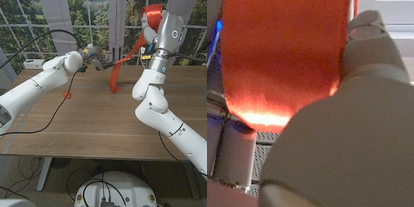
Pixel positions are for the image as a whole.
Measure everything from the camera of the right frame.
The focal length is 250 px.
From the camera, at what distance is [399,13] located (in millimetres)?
610

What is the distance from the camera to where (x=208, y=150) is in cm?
10.3

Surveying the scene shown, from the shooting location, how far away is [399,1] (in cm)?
59.3

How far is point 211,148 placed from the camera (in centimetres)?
10.4

